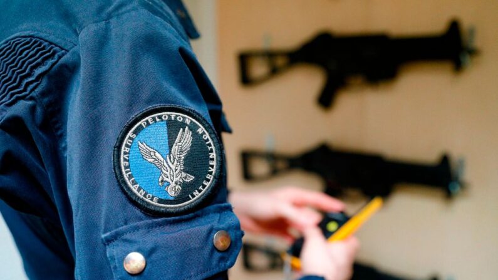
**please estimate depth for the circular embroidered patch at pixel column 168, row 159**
Approximately 49.1 cm

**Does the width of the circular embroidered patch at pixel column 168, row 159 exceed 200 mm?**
No

